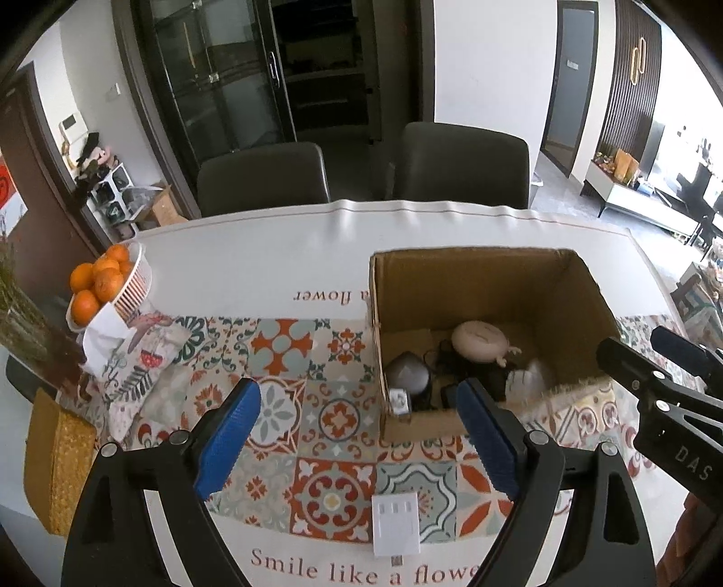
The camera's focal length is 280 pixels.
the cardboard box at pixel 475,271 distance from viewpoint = 266 mm
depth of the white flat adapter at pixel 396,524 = 222 mm
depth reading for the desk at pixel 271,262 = 484 mm
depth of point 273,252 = 500 mm
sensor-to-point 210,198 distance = 634 mm
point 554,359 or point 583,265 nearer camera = point 583,265
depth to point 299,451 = 293 mm
